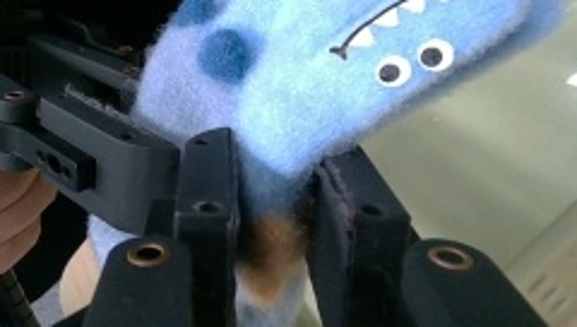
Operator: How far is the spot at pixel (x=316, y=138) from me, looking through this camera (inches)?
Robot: About 3.4 in.
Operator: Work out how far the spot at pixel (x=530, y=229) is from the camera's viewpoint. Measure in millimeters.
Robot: About 222 mm from the camera.
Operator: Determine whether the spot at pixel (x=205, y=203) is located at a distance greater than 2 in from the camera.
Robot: Yes.
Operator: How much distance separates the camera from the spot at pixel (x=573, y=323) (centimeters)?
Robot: 20.2 cm from the camera.
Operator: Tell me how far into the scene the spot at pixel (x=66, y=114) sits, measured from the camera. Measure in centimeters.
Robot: Maybe 12.0 cm.
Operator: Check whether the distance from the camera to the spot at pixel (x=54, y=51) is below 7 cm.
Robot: No.
